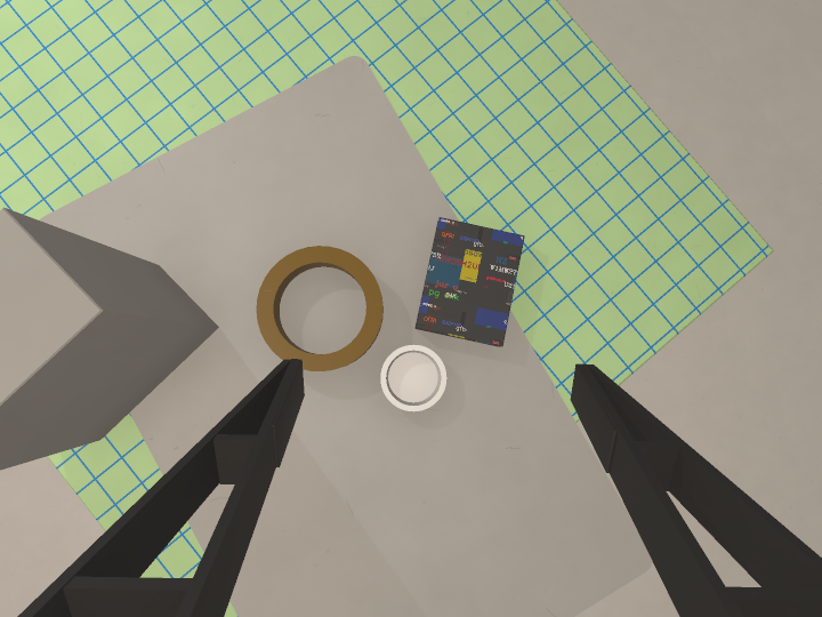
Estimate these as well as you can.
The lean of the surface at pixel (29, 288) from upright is 90°.
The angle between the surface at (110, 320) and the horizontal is 90°.
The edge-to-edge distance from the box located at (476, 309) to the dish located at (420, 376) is 13 millimeters.
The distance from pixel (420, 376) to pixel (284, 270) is 145 millimeters.
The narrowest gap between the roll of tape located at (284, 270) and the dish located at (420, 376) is 17 millimeters.
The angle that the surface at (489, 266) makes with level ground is 0°.
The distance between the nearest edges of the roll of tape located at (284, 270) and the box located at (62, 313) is 38 millimeters.
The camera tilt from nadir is 5°.
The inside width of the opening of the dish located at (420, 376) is 46 millimeters.
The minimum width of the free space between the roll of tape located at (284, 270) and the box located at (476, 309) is 29 millimeters.
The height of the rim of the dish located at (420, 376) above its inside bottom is 11 millimeters.
